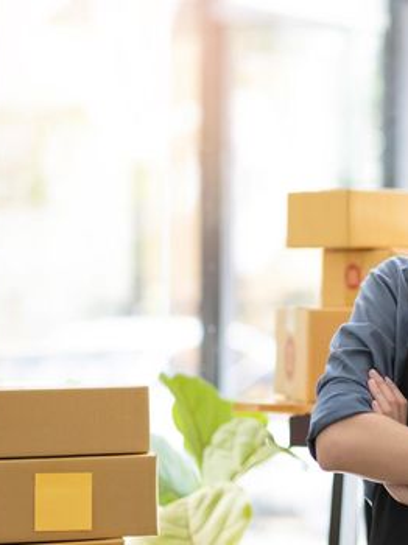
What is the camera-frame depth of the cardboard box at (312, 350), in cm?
326.0
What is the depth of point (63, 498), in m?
2.664
